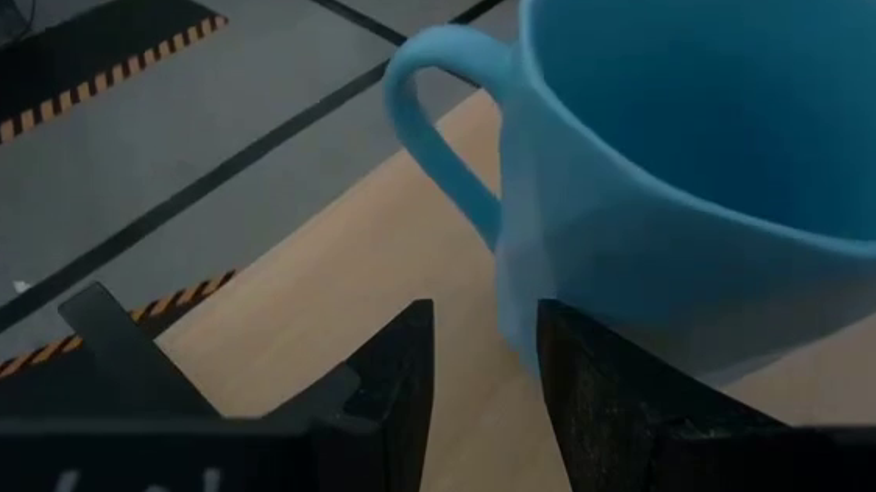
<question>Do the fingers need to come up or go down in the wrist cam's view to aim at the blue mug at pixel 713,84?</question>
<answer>up</answer>
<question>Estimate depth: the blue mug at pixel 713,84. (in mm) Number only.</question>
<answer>133</answer>
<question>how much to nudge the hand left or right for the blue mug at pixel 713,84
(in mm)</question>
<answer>60 to the right</answer>
